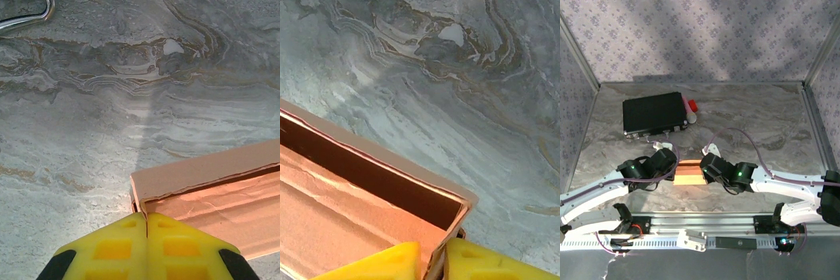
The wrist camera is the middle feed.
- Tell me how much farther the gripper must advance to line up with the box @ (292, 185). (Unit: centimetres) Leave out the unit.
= 3.1
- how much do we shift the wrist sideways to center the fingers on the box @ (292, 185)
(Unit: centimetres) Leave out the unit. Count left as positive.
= +5.3
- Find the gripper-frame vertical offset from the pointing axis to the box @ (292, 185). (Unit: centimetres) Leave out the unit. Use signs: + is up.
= +0.5
